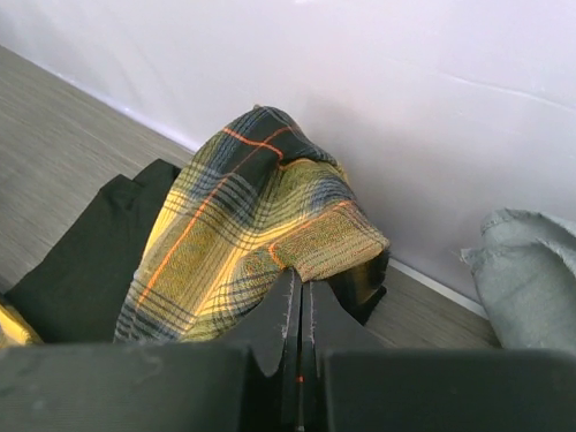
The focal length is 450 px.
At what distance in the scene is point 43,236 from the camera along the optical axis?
45.5 centimetres

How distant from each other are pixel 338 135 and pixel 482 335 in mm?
188

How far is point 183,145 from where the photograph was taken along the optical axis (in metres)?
0.49

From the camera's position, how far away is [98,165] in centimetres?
49.6

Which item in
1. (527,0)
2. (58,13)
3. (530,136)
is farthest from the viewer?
(58,13)

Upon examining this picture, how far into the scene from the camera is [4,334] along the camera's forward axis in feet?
1.19

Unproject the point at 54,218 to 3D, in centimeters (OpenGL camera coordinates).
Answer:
(-23.5, -0.2, -46.5)

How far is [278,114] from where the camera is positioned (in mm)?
241

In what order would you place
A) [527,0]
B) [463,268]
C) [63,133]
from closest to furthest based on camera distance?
1. [527,0]
2. [463,268]
3. [63,133]

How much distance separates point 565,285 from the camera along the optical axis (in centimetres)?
19.6

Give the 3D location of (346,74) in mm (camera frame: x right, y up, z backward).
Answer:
(34, 82, -260)

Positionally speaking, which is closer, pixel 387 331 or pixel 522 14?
pixel 522 14

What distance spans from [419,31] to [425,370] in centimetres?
20.6

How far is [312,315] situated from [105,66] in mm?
458

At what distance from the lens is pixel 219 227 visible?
0.19 m

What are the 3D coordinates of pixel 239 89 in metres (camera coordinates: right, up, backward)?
(-0.037, 0.096, -0.346)

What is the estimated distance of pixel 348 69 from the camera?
256 millimetres

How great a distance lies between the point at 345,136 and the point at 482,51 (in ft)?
0.40

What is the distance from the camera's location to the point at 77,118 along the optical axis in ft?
1.79

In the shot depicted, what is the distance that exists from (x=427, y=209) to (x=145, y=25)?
260 mm

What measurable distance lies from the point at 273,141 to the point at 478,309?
0.23m

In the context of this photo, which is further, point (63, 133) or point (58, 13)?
point (63, 133)
